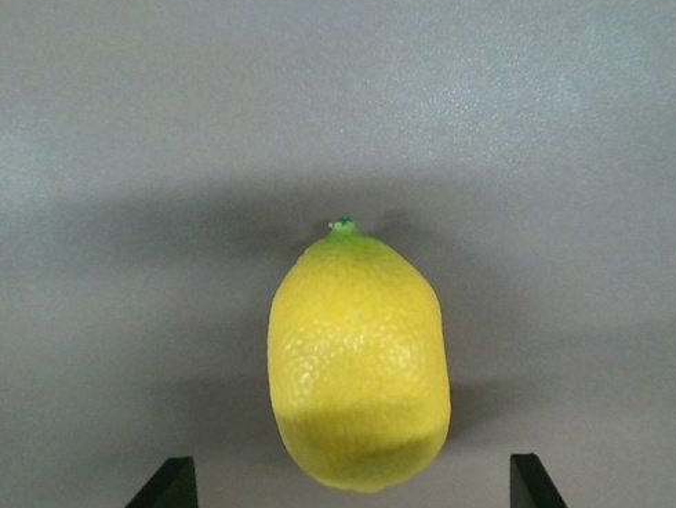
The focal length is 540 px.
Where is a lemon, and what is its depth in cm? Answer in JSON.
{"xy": [360, 391], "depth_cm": 15.3}
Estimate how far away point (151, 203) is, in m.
0.200
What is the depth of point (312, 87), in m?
0.190
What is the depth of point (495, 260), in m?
0.202
